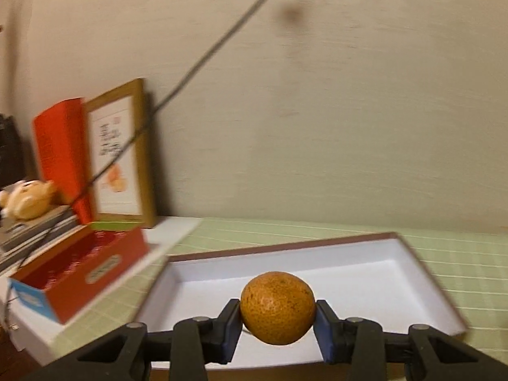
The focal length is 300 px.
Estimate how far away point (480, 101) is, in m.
0.379
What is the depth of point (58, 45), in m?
0.652
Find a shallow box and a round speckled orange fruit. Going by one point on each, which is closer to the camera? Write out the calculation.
Shallow box: pixel (425, 284), depth ≈ 31.2 cm
Round speckled orange fruit: pixel (277, 307), depth ≈ 12.7 cm
Comparison: 12.7 < 31.2
Closer: round speckled orange fruit
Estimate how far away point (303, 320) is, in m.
0.128
